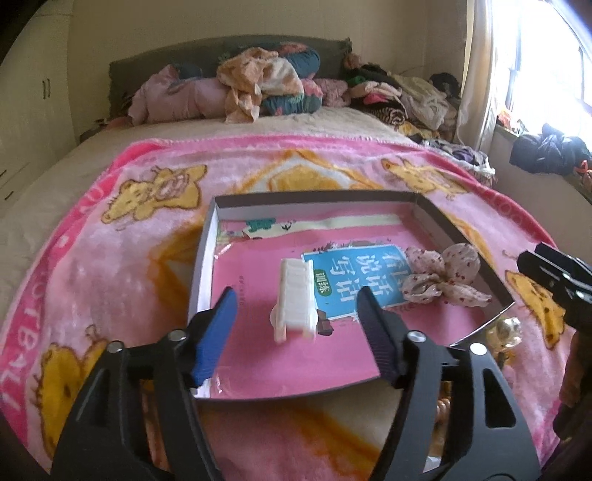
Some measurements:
| the sheer dotted fabric bow seen at 442,276 range from camera (cm) | 20.0 |
| depth of the shallow pink box seen at 207,259 (cm) | 20.8 |
| the spot at pixel 484,251 depth value (cm) | 26.1 |
| camera range to the spot at pixel 425,68 (cm) | 154.5 |
